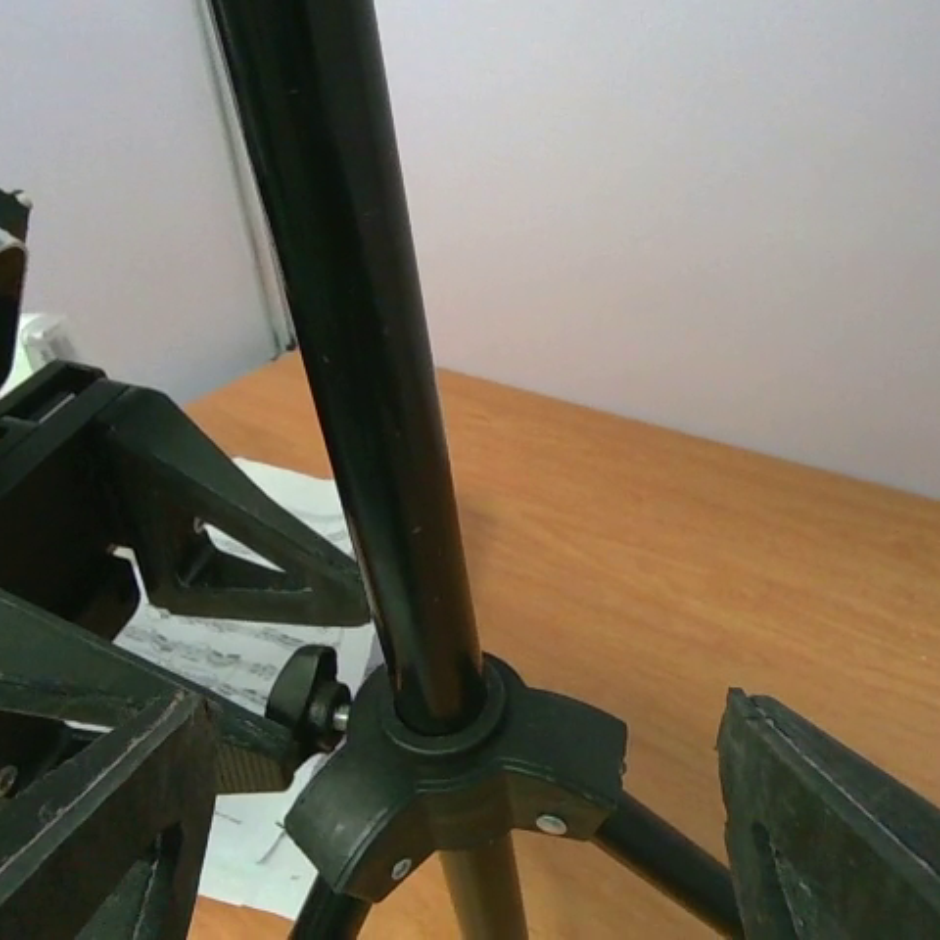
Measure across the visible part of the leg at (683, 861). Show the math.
Physical size ~ 1.2 cm
Edge pixels: (663, 891), (696, 845)
Size in the image = sqrt((696 - 663)**2 + (891 - 845)**2) = 57 px
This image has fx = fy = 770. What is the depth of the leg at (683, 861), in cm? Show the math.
Distance = focal length * physical size / size in the image = 770 * 1.2 / 57 = 16.2 cm
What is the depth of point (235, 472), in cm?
18.9
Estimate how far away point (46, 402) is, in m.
0.194
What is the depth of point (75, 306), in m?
0.781
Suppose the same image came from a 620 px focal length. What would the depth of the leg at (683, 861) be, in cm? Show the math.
Distance = focal length * physical size / size in the image = 620 * 1.2 / 57 = 13.1 cm
